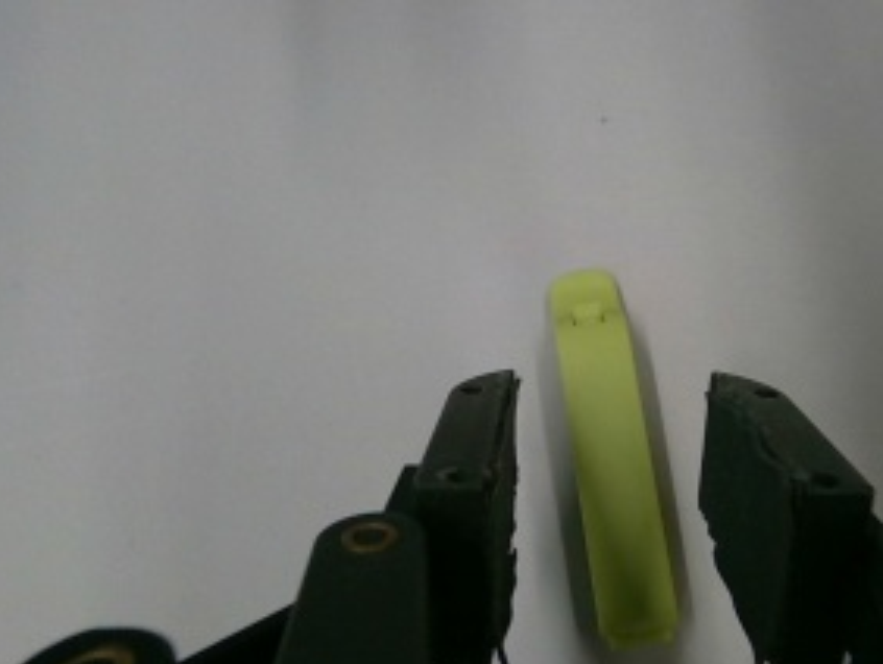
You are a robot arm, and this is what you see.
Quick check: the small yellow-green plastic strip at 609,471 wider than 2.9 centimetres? No.
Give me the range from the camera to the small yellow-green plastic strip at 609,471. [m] Close to 0.116 metres.
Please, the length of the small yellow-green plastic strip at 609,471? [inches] 2.6 inches, roughly.
